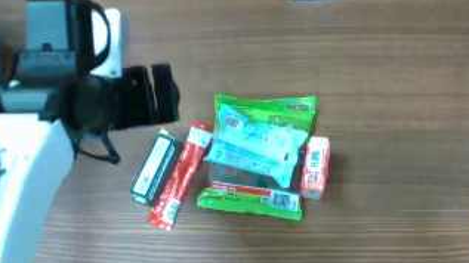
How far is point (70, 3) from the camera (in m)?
0.620
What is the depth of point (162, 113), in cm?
74.8
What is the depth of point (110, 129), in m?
0.738
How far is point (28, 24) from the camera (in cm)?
60.6
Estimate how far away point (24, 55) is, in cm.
60.9
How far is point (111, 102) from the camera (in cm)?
68.7
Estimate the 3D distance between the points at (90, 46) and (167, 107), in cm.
12.5
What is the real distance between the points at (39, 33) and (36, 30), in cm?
0.4
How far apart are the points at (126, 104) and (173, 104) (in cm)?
5.2
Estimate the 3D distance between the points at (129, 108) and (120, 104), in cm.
2.4
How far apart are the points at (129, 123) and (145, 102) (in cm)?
3.0
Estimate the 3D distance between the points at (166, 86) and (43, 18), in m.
0.168
